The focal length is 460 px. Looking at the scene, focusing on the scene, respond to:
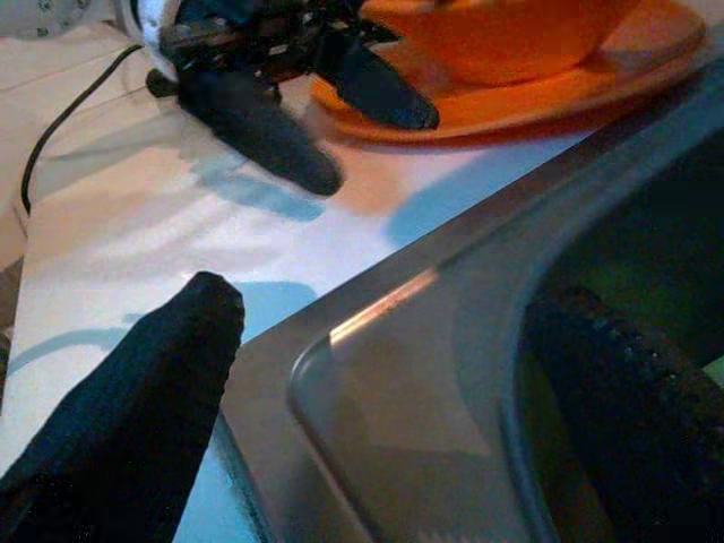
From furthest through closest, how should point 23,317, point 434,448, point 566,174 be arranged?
point 23,317
point 566,174
point 434,448

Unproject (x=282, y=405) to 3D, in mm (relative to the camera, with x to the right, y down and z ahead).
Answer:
(-24, 41, 130)

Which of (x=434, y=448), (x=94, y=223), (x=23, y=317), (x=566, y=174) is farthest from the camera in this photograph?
(x=94, y=223)

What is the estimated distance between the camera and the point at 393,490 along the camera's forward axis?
0.11m

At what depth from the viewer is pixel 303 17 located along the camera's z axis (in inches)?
8.42

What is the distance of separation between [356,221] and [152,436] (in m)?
0.15

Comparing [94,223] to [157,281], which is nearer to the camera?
[157,281]

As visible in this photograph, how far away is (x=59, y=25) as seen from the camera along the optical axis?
204mm

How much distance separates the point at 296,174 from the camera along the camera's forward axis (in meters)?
0.18

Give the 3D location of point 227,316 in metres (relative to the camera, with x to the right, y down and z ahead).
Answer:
(-0.028, 0.011, 0.091)

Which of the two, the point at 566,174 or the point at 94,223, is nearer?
the point at 566,174

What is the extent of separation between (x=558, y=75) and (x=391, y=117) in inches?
3.72

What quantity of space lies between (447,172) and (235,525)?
163mm

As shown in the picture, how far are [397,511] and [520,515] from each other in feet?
0.09

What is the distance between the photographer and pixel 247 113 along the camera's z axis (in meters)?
0.17

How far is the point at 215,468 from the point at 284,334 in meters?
0.04

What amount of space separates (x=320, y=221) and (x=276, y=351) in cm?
8.0

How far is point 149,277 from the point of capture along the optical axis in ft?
0.70

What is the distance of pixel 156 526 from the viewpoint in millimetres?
65

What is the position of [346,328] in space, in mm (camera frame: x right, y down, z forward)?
(-6, 21, 147)

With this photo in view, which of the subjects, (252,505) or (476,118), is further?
(476,118)

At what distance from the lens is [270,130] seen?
0.559 feet

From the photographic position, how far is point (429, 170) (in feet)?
0.71
